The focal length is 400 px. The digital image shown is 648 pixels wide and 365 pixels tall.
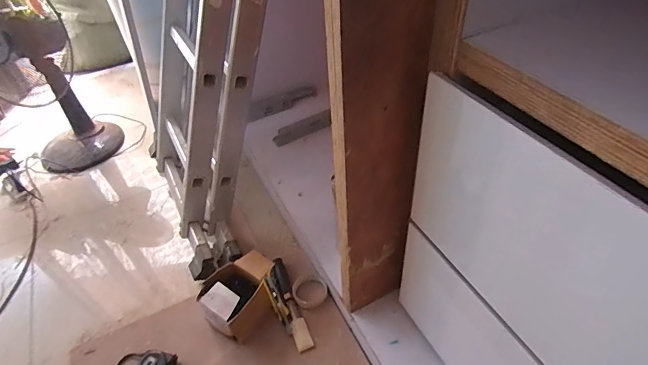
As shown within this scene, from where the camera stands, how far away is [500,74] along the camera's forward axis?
1.418ft

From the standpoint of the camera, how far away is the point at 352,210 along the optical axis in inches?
26.15

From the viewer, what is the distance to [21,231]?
1.309 m

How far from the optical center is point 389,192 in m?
0.670

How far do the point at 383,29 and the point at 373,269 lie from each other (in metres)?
0.485

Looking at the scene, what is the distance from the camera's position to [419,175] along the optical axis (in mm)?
608

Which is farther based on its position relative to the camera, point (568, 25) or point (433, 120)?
point (568, 25)

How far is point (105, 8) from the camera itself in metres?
1.832

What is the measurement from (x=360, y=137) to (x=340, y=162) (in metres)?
0.050

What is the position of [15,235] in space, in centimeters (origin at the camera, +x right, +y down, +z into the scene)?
(-100.4, 17.2, 130.0)

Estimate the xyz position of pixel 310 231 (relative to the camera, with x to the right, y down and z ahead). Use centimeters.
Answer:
(-3.6, 13.3, 107.8)

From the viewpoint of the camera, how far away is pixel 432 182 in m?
0.583

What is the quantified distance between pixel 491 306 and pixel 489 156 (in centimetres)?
21.0

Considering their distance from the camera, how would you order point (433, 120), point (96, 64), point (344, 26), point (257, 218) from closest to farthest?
point (344, 26)
point (433, 120)
point (257, 218)
point (96, 64)

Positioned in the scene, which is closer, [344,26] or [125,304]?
[344,26]

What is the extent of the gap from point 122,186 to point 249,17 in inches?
41.81

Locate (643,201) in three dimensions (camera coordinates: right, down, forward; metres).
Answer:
(0.278, 0.016, 0.347)

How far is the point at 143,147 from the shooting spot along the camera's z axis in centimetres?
160.4

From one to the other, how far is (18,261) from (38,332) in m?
0.293

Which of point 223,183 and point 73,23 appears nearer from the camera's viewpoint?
point 223,183

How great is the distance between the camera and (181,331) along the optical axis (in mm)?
956

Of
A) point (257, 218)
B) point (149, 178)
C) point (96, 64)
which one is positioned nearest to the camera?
point (257, 218)

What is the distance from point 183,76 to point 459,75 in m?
0.934
